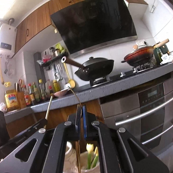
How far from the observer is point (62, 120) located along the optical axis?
444 mm

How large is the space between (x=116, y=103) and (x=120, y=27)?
87.7 cm

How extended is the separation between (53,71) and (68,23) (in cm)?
62.6

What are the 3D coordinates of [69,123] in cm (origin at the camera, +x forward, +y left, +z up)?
(7.8, 1.8, -3.9)

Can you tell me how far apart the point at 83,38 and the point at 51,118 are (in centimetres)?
84.9

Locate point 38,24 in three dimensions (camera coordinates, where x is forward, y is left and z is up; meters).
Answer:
(0.655, 0.564, 0.762)

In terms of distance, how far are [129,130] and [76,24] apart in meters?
1.052

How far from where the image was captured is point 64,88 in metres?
1.018

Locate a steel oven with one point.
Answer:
(155,113)

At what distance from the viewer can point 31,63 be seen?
97.7 cm

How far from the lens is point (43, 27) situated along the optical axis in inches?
25.22

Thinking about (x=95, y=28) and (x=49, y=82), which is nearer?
(x=95, y=28)

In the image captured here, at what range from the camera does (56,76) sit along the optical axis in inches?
39.71

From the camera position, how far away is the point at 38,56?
1019 mm

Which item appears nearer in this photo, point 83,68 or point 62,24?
point 83,68

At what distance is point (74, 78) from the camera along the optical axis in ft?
3.328

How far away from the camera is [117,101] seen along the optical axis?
0.377 m

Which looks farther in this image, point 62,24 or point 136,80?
point 62,24

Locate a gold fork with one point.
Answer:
(77,155)
